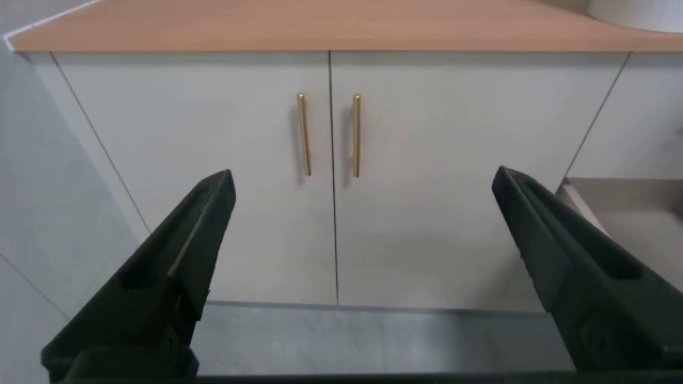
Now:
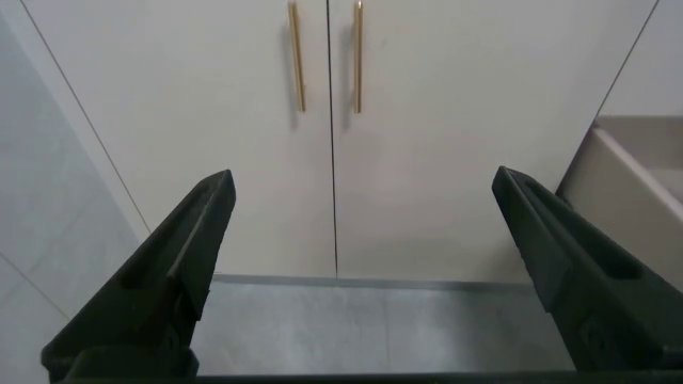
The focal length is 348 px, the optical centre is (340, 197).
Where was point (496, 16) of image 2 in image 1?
[476, 101]
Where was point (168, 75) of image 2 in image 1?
[190, 143]
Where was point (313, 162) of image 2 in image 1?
[317, 211]
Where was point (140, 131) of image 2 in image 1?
[163, 186]
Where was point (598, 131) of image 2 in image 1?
[568, 188]
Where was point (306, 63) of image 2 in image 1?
[312, 135]
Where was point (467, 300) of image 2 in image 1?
[460, 323]
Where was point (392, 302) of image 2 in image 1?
[388, 324]
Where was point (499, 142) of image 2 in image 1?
[483, 196]
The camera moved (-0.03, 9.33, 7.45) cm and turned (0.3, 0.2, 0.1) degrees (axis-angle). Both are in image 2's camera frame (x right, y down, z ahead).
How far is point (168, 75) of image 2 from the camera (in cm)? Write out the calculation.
Match in image 1: (190, 143)
Lens distortion: small
Corrected for the turn = (190, 143) rotated by (-0.3, -0.2, -0.1) degrees = (189, 145)
Shift in y = 145 - 75 = 70 px
Pixels from centre = 145 - 197 = -52 px
Depth = (focal length * move down - pixels from centre * move ahead) / shift = (348 * 9.33 - (-52) * 7.45) / 70 = (3246.84 - (-387.4)) / 70 = 3634.24 / 70 = 51.9 cm
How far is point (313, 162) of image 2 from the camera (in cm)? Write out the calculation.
Match in image 1: (317, 211)
Lens distortion: small
Corrected for the turn = (317, 211) rotated by (-0.3, -0.2, -0.1) degrees = (316, 213)
Shift in y = 213 - 162 = 51 px
Pixels from centre = 213 - 197 = 16 px
Depth = (focal length * move down - pixels from centre * move ahead) / shift = (348 * 9.33 - 16 * 7.45) / 51 = (3246.84 - 119.2) / 51 = 3127.64 / 51 = 61.3 cm
